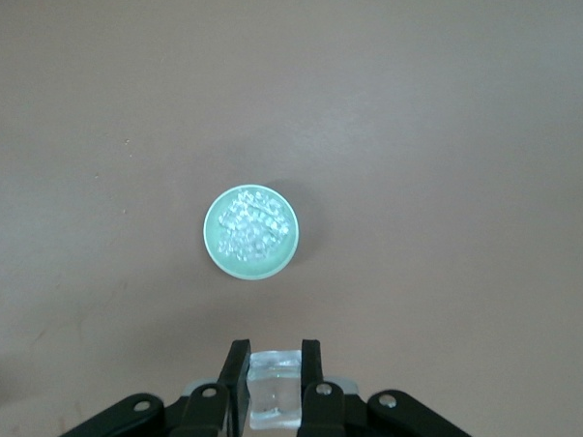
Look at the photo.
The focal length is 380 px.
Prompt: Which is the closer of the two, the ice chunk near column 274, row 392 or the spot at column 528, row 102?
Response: the ice chunk near column 274, row 392

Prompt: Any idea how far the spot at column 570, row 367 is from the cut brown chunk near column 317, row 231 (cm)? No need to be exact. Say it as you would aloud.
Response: not found

